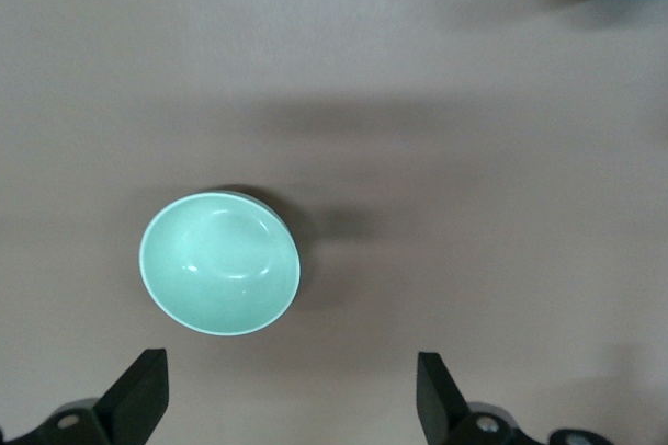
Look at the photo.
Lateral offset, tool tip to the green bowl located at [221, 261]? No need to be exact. 86 mm left
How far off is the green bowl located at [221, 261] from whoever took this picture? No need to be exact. ~406 mm
